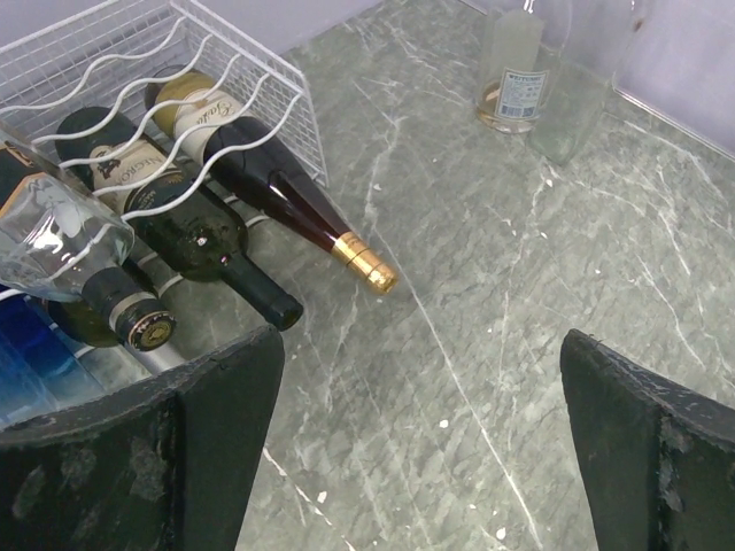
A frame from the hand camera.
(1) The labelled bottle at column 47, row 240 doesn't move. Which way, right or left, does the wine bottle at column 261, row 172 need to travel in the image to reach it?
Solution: Left
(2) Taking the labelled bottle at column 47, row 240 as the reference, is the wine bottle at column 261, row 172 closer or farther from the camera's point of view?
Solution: Farther
